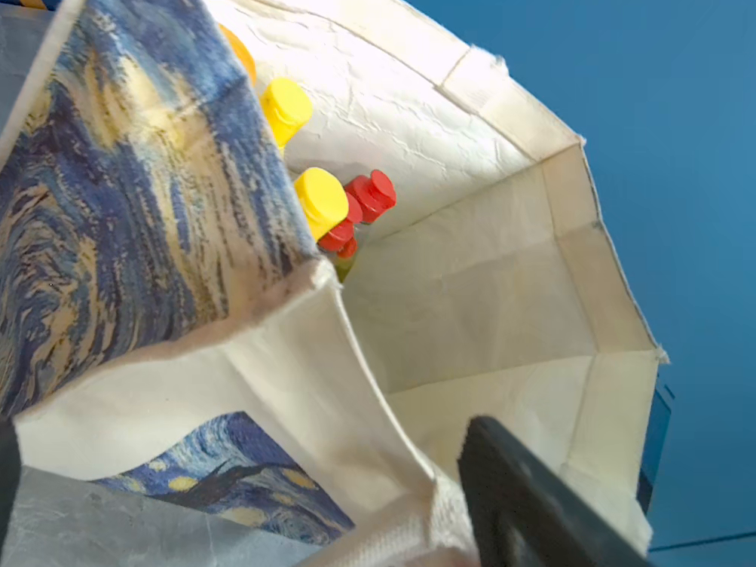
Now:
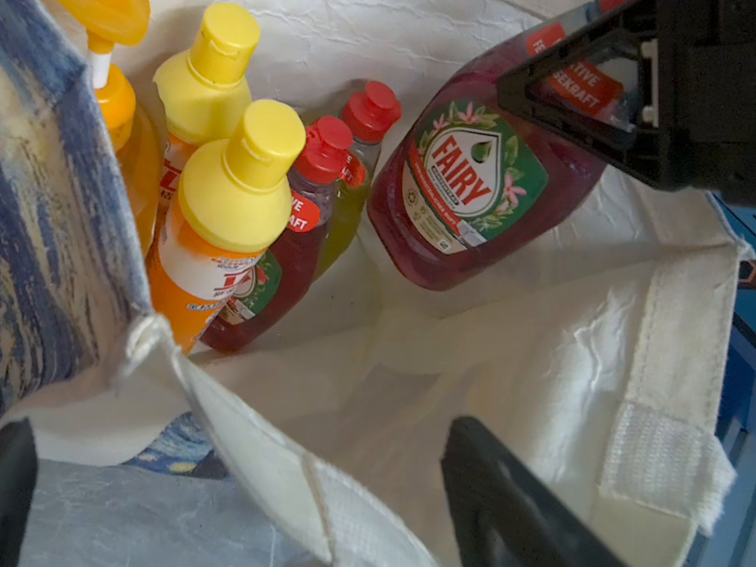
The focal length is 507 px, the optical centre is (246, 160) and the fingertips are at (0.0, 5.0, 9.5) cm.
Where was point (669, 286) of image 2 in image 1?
[605, 377]
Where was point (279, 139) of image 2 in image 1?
[328, 202]
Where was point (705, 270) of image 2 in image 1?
[634, 368]
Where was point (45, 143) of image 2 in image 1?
[185, 134]
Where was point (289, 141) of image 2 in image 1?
[336, 206]
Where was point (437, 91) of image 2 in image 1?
[422, 185]
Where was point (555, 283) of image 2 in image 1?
[504, 367]
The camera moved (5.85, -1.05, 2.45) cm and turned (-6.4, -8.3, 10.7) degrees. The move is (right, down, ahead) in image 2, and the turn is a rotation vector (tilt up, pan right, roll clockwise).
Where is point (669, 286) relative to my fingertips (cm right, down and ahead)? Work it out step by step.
In image 1: (605, 377)
Lens distortion: small
Corrected for the turn = (605, 377) rotated by (6.4, 8.3, -10.7) degrees = (746, 254)
Parallax in x = 746 - 669 = 77 px
Pixels from centre = 746 - 246 = 500 px
Depth = (focal length * move right - pixels from centre * move ahead) / parallax = (507 * 5.85 - 500 * 2.45) / 77 = (2965.95 - 1225) / 77 = 1740.95 / 77 = 22.6 cm
Right of the camera: about 18.9 cm
Down from the camera: about 5.3 cm
Offset = (right, down, depth) - fingertips = (18.9, 5.3, 22.6) - (0.0, 5.0, 9.5) = (18.9, 0.3, 13.1) cm
Between the fingers? no
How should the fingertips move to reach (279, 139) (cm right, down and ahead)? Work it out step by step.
In image 1: (328, 202)
Lens distortion: small
Corrected for the turn = (328, 202) rotated by (6.4, 8.3, -10.7) degrees = (407, 122)
Parallax in x = 407 - 279 = 128 px
Pixels from centre = 407 - 246 = 161 px
Depth = (focal length * move right - pixels from centre * move ahead) / parallax = (507 * 5.85 - 161 * 2.45) / 128 = (2965.95 - 394.45) / 128 = 2571.5 / 128 = 20.1 cm
Right of the camera = (x - centre x) * depth / focal length = (279 - 246) * 20.1 / 507 = 1.3 cm
Down from the camera = (y - centre y) * depth / focal length = (139 - 160) * 20.1 / 507 = -0.8 cm
Offset = (right, down, depth) - fingertips = (1.3, -0.8, 20.1) - (0.0, 5.0, 9.5) = (1.3, -5.8, 10.6) cm
Between the fingers? no
